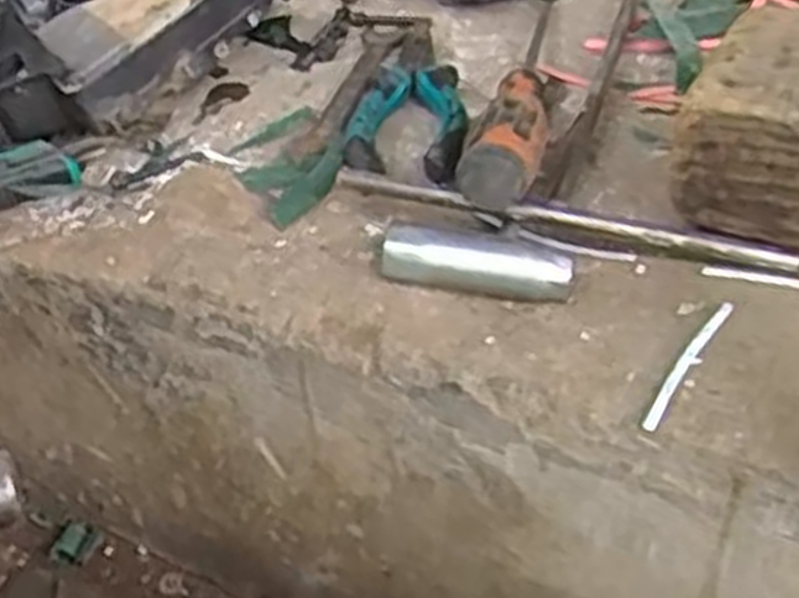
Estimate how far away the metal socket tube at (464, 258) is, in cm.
41.9
